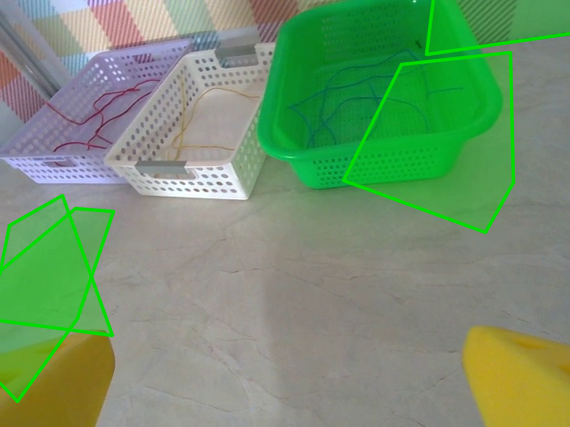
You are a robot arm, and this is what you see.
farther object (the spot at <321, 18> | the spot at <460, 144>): spot at <321, 18>
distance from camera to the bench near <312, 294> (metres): 0.38
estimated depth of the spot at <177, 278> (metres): 0.43
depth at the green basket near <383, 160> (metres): 0.39
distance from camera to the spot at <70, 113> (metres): 0.71
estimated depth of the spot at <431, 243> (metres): 0.38
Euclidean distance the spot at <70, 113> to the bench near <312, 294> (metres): 0.64
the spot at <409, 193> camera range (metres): 0.43
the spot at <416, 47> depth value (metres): 0.59
